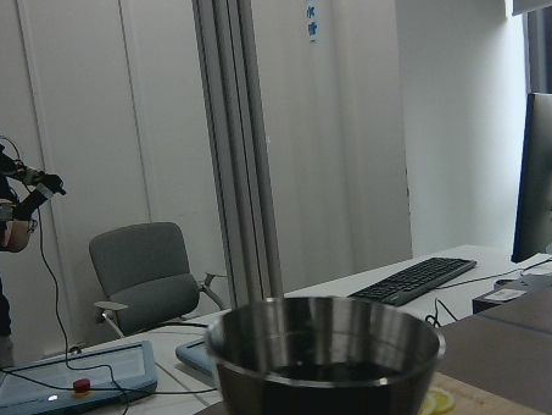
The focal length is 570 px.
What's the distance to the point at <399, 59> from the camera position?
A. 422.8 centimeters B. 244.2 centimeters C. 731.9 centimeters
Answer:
B. 244.2 centimeters
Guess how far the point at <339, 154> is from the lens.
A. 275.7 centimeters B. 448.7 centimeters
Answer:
A. 275.7 centimeters
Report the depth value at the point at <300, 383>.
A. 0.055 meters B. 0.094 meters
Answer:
B. 0.094 meters
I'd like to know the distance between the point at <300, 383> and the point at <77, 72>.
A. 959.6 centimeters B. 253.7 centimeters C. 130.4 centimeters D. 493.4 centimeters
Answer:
B. 253.7 centimeters
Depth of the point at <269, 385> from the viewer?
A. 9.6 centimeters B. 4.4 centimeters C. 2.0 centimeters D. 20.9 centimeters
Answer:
A. 9.6 centimeters
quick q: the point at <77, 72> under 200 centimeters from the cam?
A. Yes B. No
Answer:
B. No
